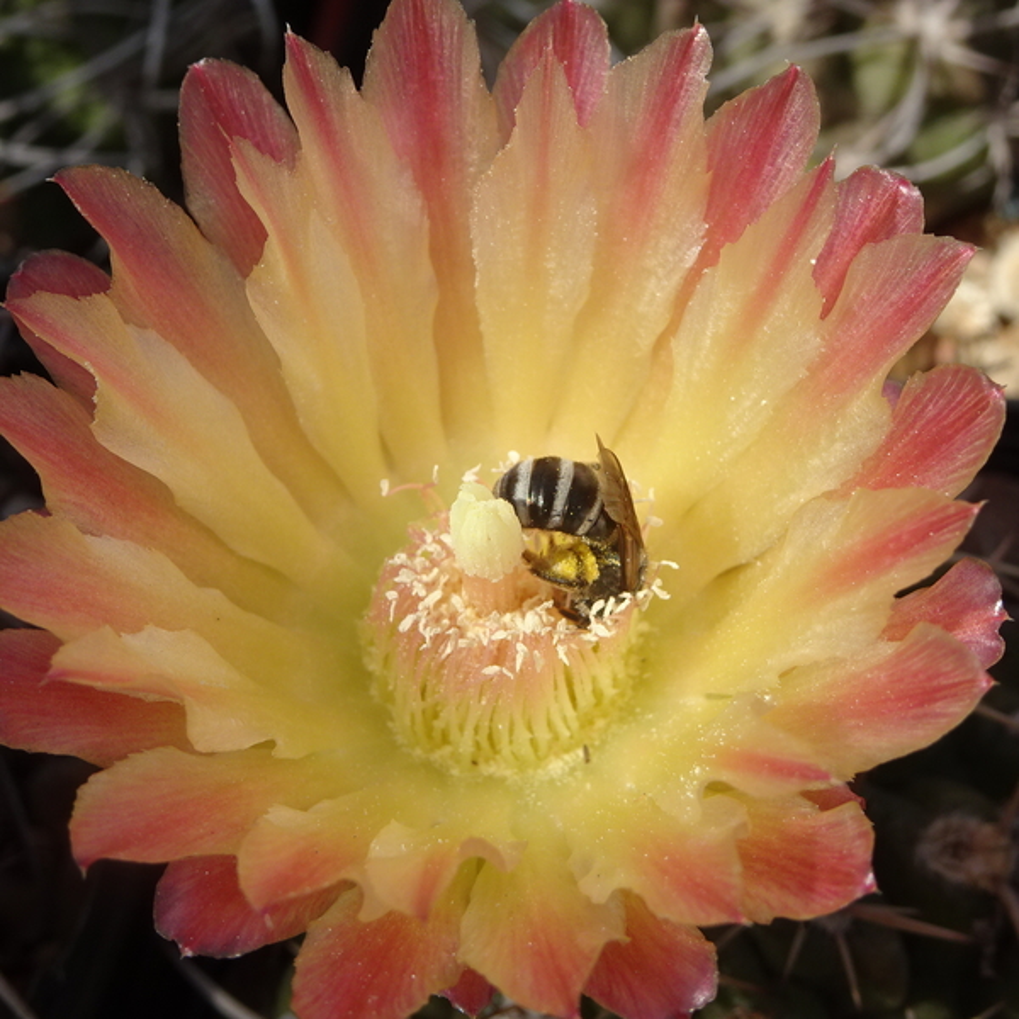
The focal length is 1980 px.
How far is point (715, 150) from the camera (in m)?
0.095
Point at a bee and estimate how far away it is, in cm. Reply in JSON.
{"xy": [578, 529], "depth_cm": 9.4}
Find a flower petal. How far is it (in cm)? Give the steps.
Position in the image: (376, 247)
Edge pixels: (301, 39), (430, 471)
Span in the image = √((430 − 301)² + (471 − 39)²) = 451 px
Physical span ≈ 2.3 cm
Depth = focal length × physical span / span in the image = 1980 × 2.3 / 451 = 10.1 cm
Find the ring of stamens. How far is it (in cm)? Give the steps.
Position in the image: (491, 664)
Edge pixels: (369, 610), (613, 715)
Span in the image = √((613 − 369)² + (715 − 610)²) = 266 px
Physical span ≈ 1.3 cm
Depth = focal length × physical span / span in the image = 1980 × 1.3 / 266 = 9.7 cm
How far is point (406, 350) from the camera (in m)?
0.105
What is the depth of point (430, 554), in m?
0.105
